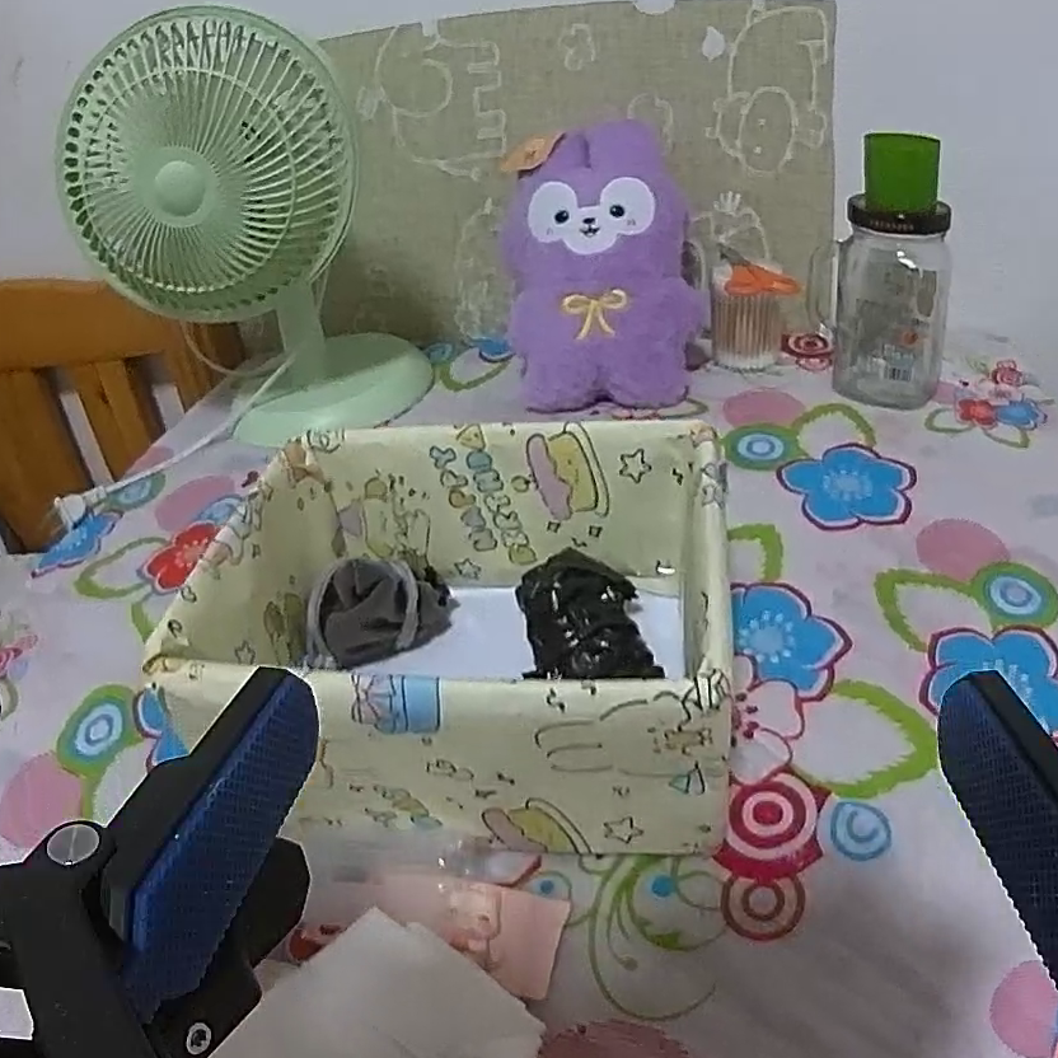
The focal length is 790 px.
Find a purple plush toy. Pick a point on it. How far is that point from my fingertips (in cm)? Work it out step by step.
Where the fingertips would meet: pixel (632, 673), depth ≈ 12.9 cm
Purple plush toy: pixel (607, 318), depth ≈ 52.8 cm
Forward = object depth - fingertip depth = 52.8 - 12.9 = 39.9 cm
Right of the fingertips ≈ -1.4 cm
Down from the fingertips ≈ -13.1 cm
Distance = √(forward² + right² + down²) = √(39.9² + (-1.4)² + (-13.1)²) = 42.0 cm
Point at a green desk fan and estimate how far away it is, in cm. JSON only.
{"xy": [204, 129], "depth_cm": 38.7}
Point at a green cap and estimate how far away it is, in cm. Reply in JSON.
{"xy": [903, 163], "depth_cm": 45.4}
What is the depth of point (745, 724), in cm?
31.2
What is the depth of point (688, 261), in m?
0.631
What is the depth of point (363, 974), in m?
0.180
